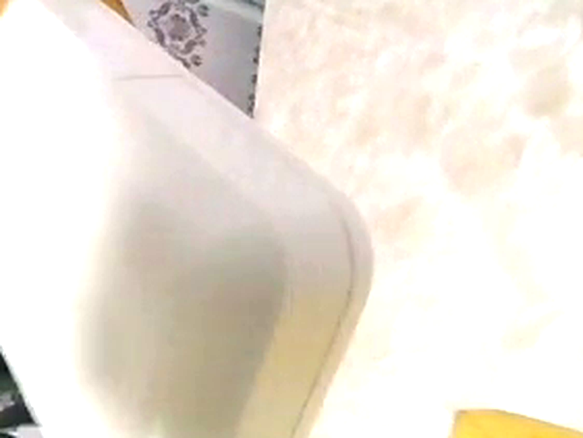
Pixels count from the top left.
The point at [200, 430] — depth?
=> Approx. 8.7 cm
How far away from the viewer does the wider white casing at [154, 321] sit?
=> Approx. 8.9 cm
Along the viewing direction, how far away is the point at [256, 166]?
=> Approx. 8.8 cm
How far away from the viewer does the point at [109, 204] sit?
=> Approx. 9.5 cm
